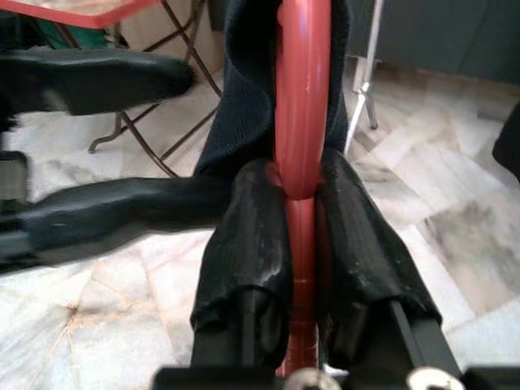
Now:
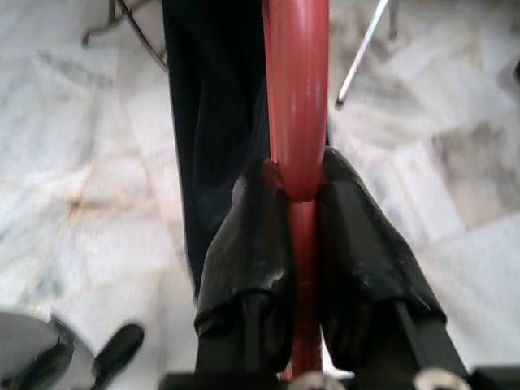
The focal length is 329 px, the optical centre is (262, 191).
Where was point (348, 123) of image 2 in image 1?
hidden
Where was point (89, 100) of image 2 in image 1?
hidden
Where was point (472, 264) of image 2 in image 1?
[489, 354]
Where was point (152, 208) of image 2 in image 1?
[151, 310]
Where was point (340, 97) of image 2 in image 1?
hidden
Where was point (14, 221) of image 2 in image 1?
[7, 333]
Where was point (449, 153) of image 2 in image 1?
[444, 235]
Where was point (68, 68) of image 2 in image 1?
[75, 173]
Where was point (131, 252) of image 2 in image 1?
[128, 360]
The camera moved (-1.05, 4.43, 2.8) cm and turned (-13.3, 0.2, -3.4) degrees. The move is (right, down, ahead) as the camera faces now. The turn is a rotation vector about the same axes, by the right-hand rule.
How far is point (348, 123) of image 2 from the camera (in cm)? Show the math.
In image 1: hidden, so can't triangulate
Depth by eye ~ 103.7 cm
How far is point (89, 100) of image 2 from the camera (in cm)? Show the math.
In image 1: hidden, so can't triangulate
Depth by eye ~ 109.8 cm
